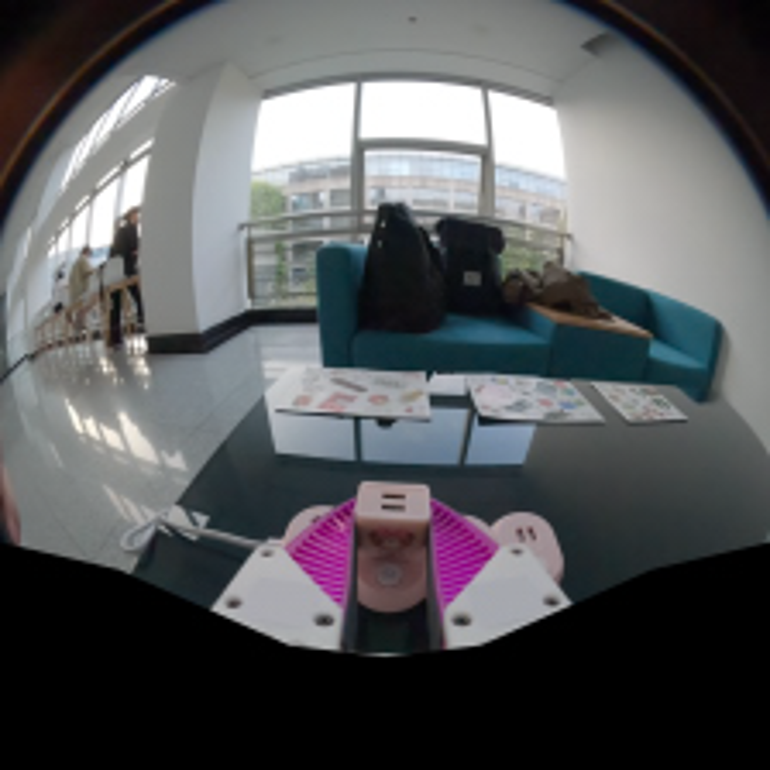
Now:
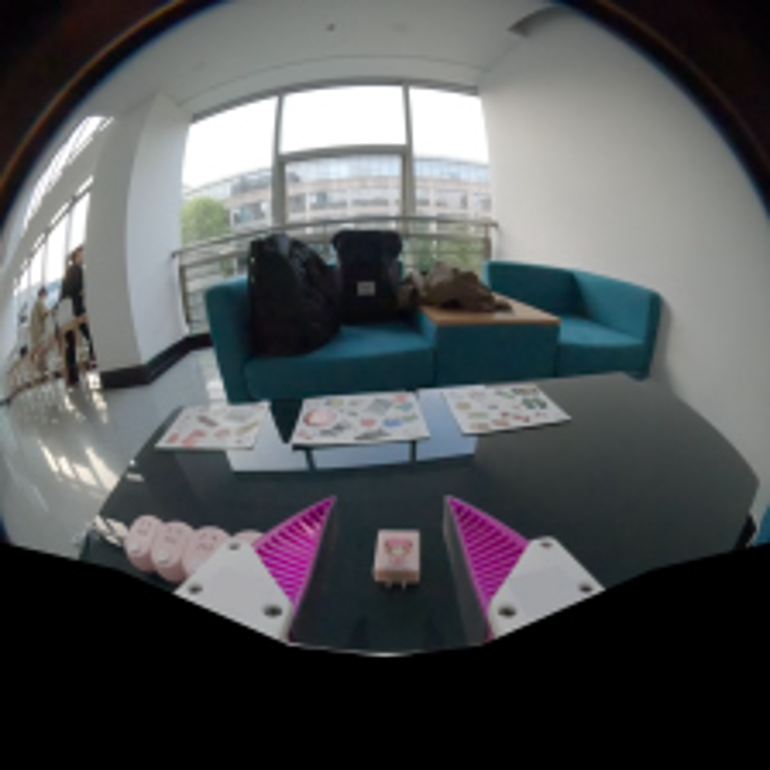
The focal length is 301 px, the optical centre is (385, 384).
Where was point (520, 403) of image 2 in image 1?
[651, 402]
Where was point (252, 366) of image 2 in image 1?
[362, 339]
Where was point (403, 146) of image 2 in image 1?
[484, 147]
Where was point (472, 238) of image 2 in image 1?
[547, 247]
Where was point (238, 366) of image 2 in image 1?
[346, 337]
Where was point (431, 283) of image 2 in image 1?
[545, 282]
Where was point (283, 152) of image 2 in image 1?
[363, 138]
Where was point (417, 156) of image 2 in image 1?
[495, 160]
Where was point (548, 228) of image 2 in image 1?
[623, 246]
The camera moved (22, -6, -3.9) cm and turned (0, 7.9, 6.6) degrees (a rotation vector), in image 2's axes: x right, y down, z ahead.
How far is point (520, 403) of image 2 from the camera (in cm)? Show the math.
Match in image 1: (651, 402)
Lens distortion: too large to triangulate
Depth by eye ≈ 52.6 cm
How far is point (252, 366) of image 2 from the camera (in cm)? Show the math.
Match in image 1: (362, 339)
Lens distortion: too large to triangulate
Depth by eye ≈ 88.0 cm
